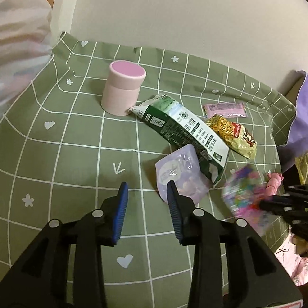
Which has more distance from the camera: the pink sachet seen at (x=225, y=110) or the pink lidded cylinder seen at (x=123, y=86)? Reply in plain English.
The pink sachet is the more distant one.
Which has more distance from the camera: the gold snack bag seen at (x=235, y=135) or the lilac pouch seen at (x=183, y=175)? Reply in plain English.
The gold snack bag is the more distant one.
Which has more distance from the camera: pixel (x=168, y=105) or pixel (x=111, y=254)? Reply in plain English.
Pixel (x=168, y=105) is the more distant one.
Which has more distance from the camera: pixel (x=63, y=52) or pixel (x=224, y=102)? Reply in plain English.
Pixel (x=224, y=102) is the more distant one.
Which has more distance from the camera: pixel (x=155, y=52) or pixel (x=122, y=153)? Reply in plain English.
Pixel (x=155, y=52) is the more distant one.
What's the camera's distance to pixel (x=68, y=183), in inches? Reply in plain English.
Depth: 4.9 inches.
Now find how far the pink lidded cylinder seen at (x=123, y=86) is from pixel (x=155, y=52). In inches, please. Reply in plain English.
Around 5.5 inches.
